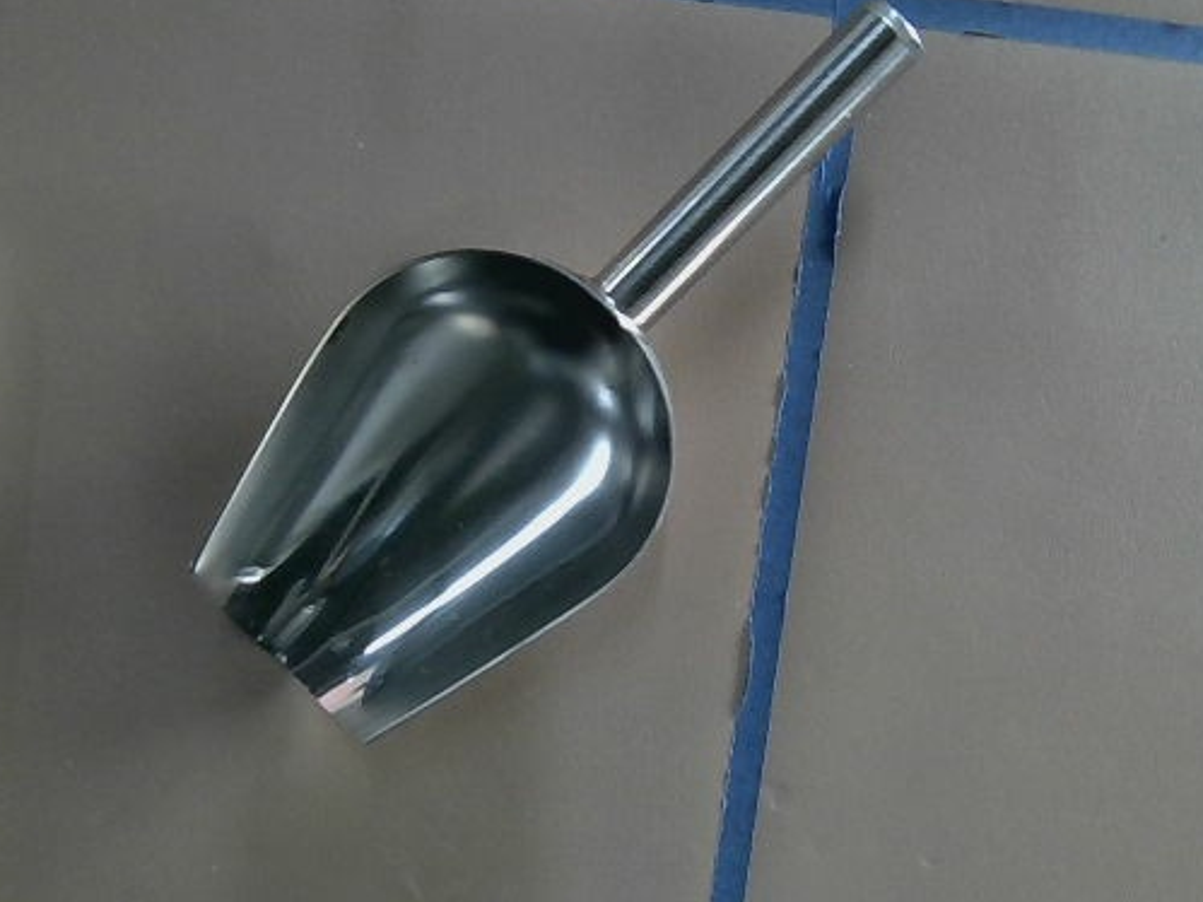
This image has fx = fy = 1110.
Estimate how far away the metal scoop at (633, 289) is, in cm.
29.6
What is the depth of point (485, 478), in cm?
29.6
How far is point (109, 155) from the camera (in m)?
0.319
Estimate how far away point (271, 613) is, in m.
0.315
